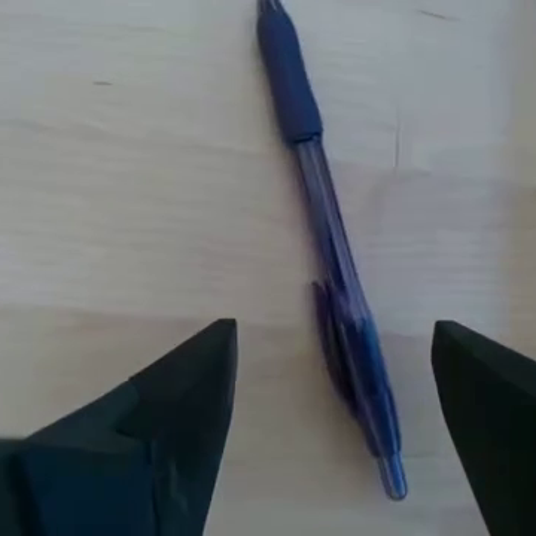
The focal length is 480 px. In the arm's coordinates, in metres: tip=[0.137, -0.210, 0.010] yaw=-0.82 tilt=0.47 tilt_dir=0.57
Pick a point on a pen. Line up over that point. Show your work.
Pen: pixel (343, 313)
Where the gripper would land: (322, 343)
Error right in the picture ≈ 0.005 m
Error up in the picture ≈ 0.008 m
Picture right, in the arm's axes = (cos(yaw), sin(yaw)) = (cos(-0.82), sin(-0.82)) = (0.682, -0.731)
Picture up, in the arm's axes = (-sin(yaw), cos(yaw)) = (0.731, 0.682)
Move = error right * picture right + error up * picture up = 0.005 * (0.682, -0.731) + 0.008 * (0.731, 0.682) = (0.009, 0.002) m
Target = tip + move = (0.137, -0.210) + (0.009, 0.002) = (0.146, -0.208) m
Length of the move = sqrt(0.009^2 + 0.002^2) = 0.009 m
Lined up already (within 0.02 m)? 0.009 < 0.02, so yes
